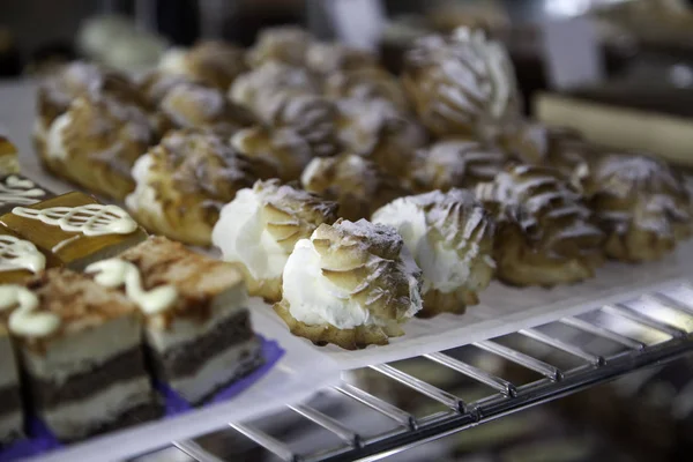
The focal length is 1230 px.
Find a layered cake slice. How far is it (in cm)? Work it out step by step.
Pixel: (186, 315)
Edges: (135, 248), (237, 378)
Apparent span = sqrt((237 - 135)^2 + (378 - 248)^2) = 165 px
True span ≈ 6.3 cm
Depth = focal length * true span / apparent span = 1230 * 6.3 / 165 = 47.0 cm
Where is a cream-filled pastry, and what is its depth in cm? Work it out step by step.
Pixel: (189, 184)
Edges: (131, 213), (256, 159)
Apparent span = sqrt((256 - 131)^2 + (213 - 159)^2) = 136 px
True span ≈ 6.7 cm
Depth = focal length * true span / apparent span = 1230 * 6.7 / 136 = 60.6 cm
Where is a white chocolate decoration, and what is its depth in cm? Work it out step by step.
Pixel: (83, 218)
Edges: (12, 211), (136, 223)
Apparent span = sqrt((136 - 12)^2 + (223 - 211)^2) = 125 px
True span ≈ 5.4 cm
Depth = focal length * true span / apparent span = 1230 * 5.4 / 125 = 53.1 cm
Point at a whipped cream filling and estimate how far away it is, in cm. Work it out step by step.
Pixel: (330, 296)
Edges: (283, 282), (415, 312)
Apparent span = sqrt((415 - 283)^2 + (312 - 282)^2) = 135 px
True span ≈ 5.6 cm
Depth = focal length * true span / apparent span = 1230 * 5.6 / 135 = 51.0 cm
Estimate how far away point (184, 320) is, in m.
0.460
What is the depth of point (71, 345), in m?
0.441
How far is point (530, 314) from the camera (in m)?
0.560
